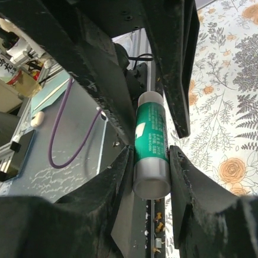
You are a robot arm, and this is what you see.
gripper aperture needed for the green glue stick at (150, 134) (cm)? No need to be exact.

Side to side, the width of the green glue stick at (150, 134) is about 2 centimeters.

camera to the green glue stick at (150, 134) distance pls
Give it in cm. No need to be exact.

From the lens, the green glue stick at (150, 134) is about 14 centimeters away.

